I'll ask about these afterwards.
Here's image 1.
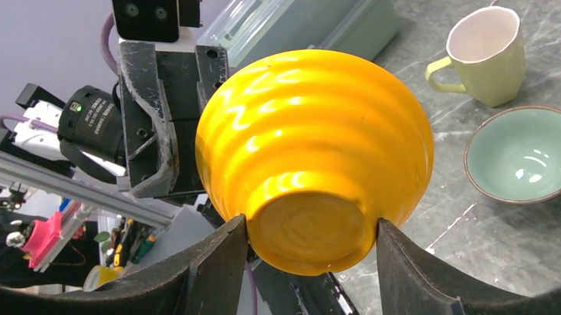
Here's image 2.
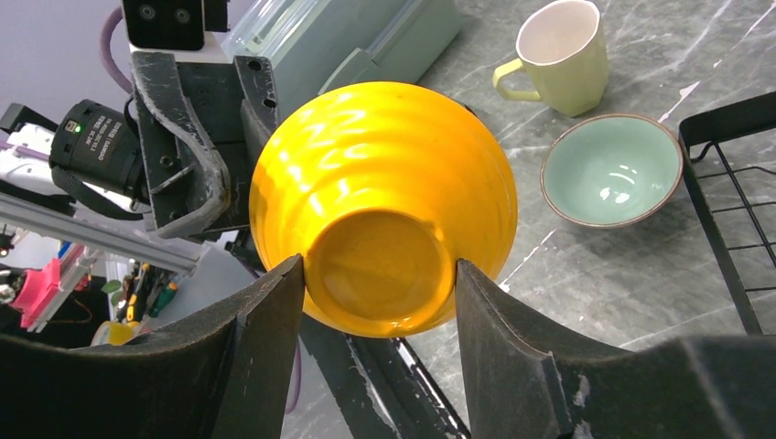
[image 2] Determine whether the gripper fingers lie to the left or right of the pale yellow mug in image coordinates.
left
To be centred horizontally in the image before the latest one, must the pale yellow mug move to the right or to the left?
left
